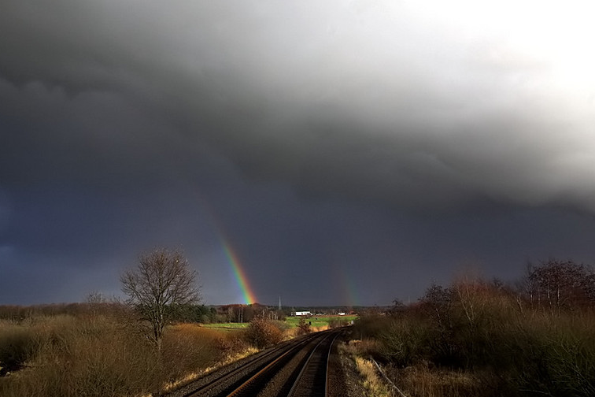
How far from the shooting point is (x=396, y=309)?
34.2 m

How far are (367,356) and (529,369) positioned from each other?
68.0ft

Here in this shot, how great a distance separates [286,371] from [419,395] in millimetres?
8464

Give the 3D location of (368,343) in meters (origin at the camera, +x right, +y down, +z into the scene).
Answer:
(7.31, 15.26, 42.80)

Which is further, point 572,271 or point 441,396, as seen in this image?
point 572,271

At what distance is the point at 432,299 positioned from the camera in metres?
26.8

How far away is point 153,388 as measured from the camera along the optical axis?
1577 cm

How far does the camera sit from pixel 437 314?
26.6 metres

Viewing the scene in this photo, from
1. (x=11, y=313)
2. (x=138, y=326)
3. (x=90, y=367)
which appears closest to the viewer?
(x=90, y=367)

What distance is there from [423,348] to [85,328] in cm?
2126

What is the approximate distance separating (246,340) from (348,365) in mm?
18069

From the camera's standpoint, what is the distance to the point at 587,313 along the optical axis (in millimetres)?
13494

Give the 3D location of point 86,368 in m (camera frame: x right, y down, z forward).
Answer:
(-7.15, 5.78, 13.06)

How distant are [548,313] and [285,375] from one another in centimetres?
1236

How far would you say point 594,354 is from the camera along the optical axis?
12106mm

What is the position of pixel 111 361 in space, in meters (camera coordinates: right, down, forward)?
(-6.67, 5.84, 13.85)

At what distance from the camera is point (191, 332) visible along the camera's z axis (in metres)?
27.6

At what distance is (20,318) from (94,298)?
107ft

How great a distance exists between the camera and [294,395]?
51.1 ft

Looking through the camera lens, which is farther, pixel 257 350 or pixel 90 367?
pixel 257 350

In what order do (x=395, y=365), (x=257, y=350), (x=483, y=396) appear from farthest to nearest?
(x=257, y=350) > (x=395, y=365) > (x=483, y=396)

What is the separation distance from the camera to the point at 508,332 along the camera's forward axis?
1668 centimetres

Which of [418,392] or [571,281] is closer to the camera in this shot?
[418,392]
